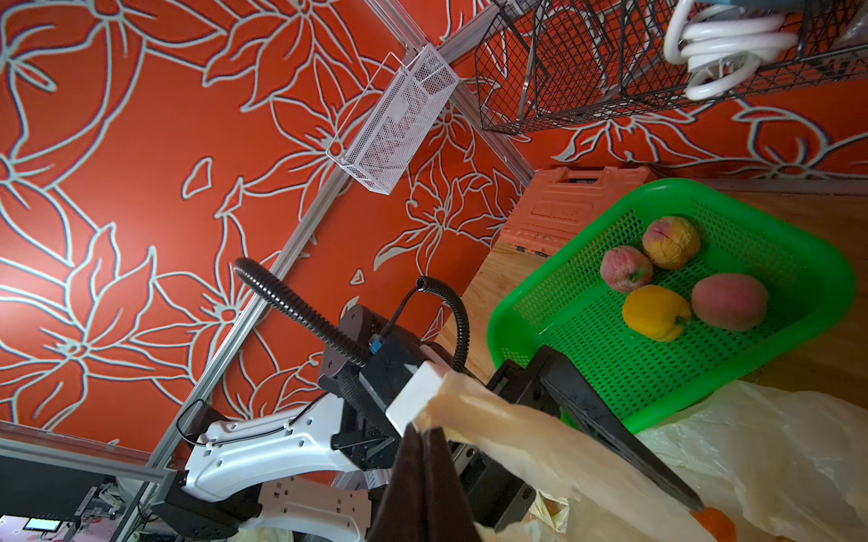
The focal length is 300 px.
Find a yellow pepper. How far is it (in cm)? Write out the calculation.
Pixel: (656, 311)
Opposite edges: (644, 335), (668, 289)
Span in pixels = √((668 - 644)² + (335 - 289)²) = 52 px
Real span ≈ 6.5 cm
Distance from the camera = focal length × real span / span in pixels = 300 × 6.5 / 52 = 37.5 cm
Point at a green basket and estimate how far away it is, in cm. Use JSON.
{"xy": [610, 356], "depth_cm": 47.1}
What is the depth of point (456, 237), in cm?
85.0
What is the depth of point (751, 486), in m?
0.272
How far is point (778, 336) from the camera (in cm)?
28.7
